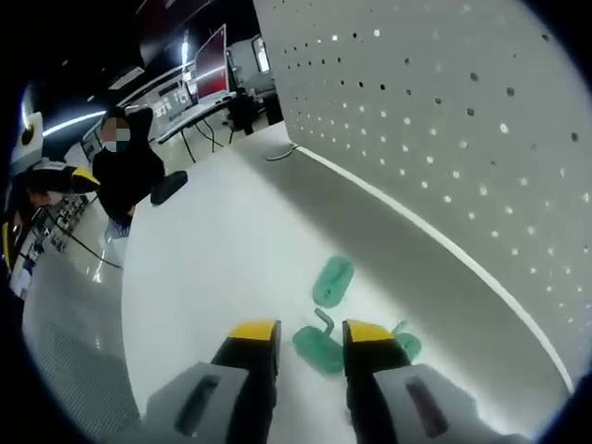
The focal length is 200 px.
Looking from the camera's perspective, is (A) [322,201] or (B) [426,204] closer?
(B) [426,204]

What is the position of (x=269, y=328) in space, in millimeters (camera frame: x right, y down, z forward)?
(-14, 53, 89)

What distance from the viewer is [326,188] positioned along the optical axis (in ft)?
0.821

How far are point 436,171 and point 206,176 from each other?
0.379 meters

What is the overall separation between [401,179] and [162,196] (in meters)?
0.416

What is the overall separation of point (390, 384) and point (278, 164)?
0.320m

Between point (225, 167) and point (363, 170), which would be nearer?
point (363, 170)

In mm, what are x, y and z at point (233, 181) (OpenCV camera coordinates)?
(-106, -68, 319)

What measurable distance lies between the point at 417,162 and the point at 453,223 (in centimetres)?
6.4

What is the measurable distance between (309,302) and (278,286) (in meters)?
0.033

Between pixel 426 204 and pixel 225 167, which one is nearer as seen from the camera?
pixel 426 204

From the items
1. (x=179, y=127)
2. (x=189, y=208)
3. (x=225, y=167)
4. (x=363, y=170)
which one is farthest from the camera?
(x=179, y=127)

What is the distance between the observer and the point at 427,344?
4.08 inches

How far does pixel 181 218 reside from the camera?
11.22 inches

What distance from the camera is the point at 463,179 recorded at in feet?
0.352

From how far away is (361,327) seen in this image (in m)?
0.088

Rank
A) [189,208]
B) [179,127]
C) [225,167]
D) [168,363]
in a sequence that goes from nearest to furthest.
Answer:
[168,363]
[189,208]
[225,167]
[179,127]

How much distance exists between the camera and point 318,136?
26.2 centimetres

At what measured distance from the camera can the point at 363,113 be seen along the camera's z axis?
16.6cm

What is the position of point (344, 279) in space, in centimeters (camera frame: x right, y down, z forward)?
(4.1, 4.8, 15.8)

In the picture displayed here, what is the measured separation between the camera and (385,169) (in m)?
0.185

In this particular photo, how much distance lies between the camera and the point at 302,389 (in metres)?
0.105

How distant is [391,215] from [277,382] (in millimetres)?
193
